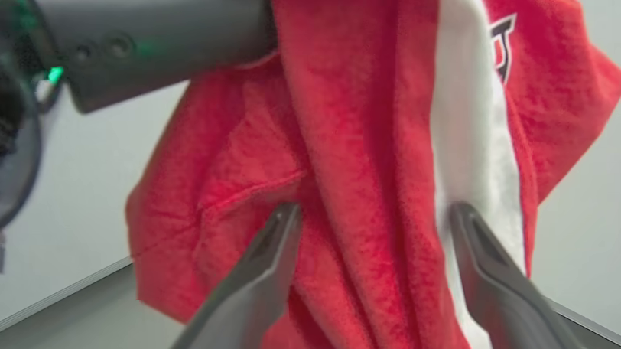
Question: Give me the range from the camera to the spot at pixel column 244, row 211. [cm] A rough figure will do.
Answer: approx. 12 cm

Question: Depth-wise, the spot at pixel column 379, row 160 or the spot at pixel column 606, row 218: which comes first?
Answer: the spot at pixel column 379, row 160

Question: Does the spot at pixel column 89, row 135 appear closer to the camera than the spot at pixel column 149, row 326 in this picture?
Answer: yes

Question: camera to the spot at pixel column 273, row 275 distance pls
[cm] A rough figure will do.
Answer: approx. 9 cm

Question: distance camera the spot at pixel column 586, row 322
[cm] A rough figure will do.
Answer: approx. 58 cm

